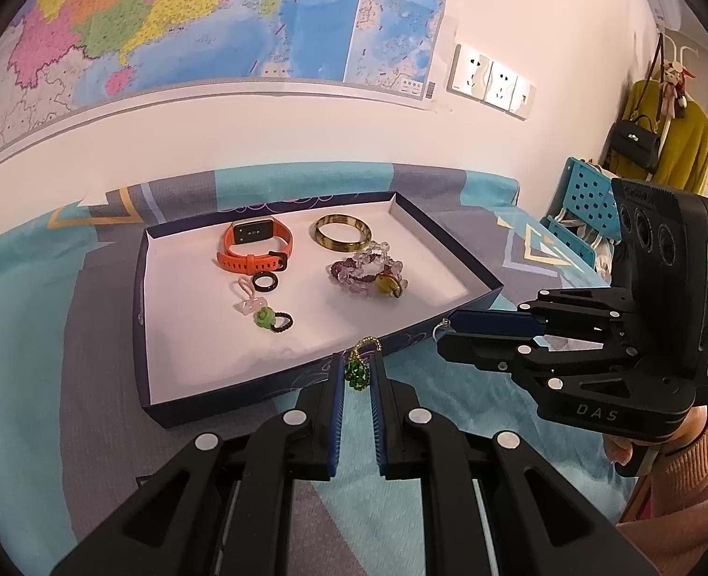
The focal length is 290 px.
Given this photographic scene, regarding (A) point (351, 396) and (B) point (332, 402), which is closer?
(B) point (332, 402)

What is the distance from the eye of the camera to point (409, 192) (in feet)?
1.447

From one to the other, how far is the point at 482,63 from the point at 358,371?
50.9cm

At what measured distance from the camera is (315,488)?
5.13 inches

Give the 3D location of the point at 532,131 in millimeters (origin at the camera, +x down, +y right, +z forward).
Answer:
(-360, 409, 495)

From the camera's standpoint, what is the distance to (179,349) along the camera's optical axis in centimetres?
17.2

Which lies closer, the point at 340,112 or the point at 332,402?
the point at 332,402

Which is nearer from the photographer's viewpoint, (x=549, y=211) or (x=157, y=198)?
(x=157, y=198)

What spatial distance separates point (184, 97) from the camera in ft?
0.739

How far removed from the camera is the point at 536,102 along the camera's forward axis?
43.8 centimetres

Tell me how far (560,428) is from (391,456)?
0.666 ft

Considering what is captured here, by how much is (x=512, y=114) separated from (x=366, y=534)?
0.665 m

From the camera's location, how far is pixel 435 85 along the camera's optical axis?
34.8 centimetres

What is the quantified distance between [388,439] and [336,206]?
28.4 centimetres

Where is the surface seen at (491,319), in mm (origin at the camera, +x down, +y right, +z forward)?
(19, 81, 156)

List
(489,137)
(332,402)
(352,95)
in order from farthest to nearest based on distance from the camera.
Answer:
(489,137), (352,95), (332,402)

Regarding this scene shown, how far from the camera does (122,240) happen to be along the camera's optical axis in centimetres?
24.2

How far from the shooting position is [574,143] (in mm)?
598

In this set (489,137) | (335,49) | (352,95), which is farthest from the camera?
(489,137)

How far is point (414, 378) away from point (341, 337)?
0.201 ft

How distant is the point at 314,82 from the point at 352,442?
369mm

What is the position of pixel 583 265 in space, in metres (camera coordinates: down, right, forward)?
(-0.039, 0.405, 0.389)

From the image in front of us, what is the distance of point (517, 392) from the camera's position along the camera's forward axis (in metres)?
0.196
